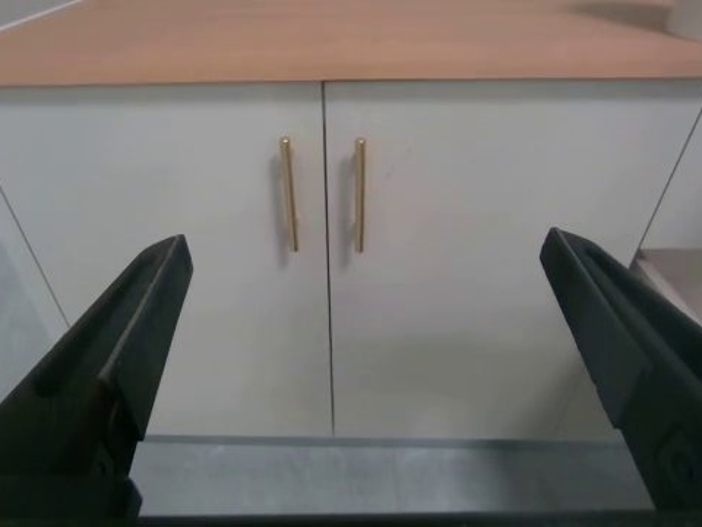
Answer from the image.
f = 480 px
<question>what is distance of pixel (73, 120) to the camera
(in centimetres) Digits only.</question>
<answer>52</answer>
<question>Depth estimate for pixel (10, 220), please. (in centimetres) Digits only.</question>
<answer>59</answer>
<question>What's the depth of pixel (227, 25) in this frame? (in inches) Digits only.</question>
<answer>25</answer>
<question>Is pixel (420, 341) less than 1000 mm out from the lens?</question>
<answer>Yes.</answer>
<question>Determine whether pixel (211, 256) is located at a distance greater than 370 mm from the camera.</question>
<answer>Yes.</answer>
